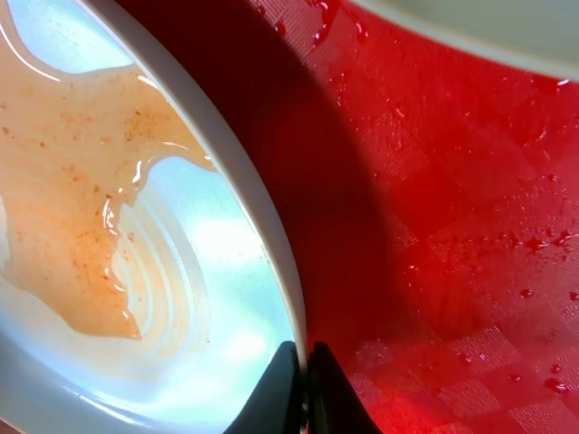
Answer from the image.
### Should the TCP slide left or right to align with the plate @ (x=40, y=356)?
left

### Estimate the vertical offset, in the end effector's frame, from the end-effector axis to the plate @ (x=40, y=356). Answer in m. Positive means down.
0.038

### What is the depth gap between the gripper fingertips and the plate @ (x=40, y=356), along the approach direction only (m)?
0.039

